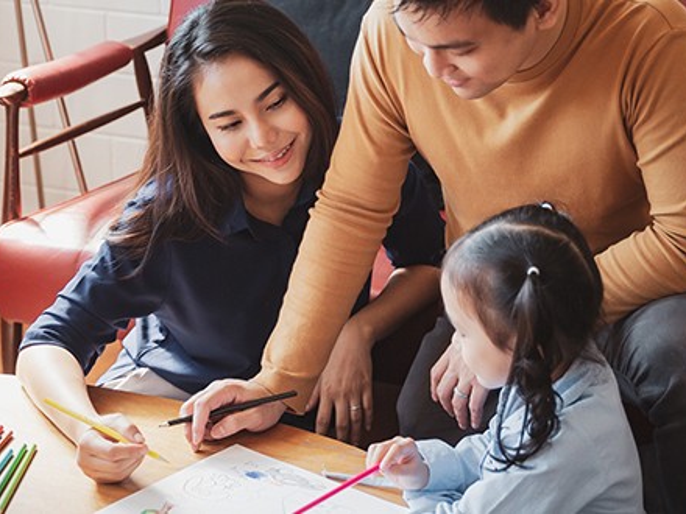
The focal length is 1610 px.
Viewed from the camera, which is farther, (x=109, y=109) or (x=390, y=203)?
(x=109, y=109)

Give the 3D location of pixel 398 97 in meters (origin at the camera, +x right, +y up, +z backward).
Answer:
(0.07, 0.20, -2.05)

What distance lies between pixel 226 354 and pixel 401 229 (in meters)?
0.29

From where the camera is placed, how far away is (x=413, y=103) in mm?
2034

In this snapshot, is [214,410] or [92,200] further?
[92,200]

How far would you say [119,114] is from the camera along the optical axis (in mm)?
2972

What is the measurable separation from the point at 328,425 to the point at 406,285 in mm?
247

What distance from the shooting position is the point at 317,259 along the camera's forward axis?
79.5 inches

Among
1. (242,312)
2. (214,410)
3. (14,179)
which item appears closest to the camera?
(214,410)

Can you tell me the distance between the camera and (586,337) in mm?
1537

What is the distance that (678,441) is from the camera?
6.27ft

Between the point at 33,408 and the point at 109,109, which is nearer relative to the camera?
the point at 33,408

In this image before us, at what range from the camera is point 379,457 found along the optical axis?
5.32ft

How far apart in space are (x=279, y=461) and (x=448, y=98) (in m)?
0.55

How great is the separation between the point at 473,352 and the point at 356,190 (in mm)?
540

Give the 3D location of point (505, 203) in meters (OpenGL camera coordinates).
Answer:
(0.21, 0.07, -2.06)

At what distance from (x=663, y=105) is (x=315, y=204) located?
0.47 m

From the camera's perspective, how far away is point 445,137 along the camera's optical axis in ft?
6.72

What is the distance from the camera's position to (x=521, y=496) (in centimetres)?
151

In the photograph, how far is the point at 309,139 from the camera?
2067 mm

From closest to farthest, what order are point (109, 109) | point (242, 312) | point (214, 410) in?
point (214, 410) < point (242, 312) < point (109, 109)

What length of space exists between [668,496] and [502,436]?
466 mm

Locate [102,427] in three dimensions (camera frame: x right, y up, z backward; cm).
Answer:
(-25, -18, -170)
